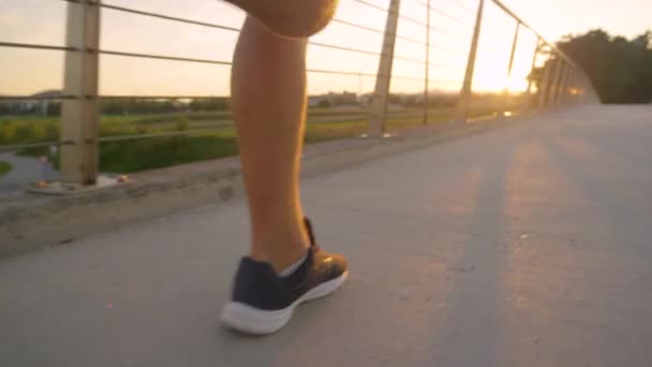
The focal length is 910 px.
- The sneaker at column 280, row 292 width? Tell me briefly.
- The real width of the sneaker at column 280, row 292 is roughly 0.11m.
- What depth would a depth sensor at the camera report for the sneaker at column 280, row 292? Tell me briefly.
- Along the camera's viewing axis, the sneaker at column 280, row 292 is 1.69m out.
